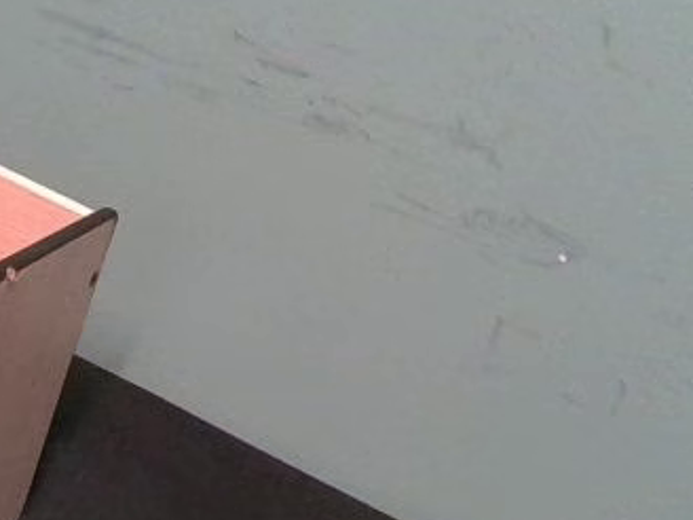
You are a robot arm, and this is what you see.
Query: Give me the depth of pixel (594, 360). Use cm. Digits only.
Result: 39.5
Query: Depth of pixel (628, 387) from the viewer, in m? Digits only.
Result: 0.395
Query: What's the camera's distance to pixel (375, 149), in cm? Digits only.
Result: 38.6
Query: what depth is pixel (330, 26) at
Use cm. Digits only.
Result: 37.5
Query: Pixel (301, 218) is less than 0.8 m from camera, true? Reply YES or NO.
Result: YES
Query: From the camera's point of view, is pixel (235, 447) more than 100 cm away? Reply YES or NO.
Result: NO
